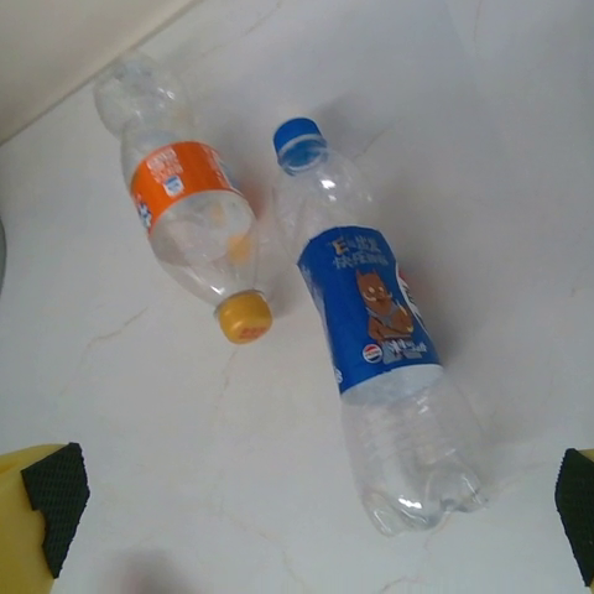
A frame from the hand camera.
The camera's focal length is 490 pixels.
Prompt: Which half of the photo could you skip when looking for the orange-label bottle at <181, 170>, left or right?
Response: Right

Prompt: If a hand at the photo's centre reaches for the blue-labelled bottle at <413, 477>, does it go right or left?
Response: Right

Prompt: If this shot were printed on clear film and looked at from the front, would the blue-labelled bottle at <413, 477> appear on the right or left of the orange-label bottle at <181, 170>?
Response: Right

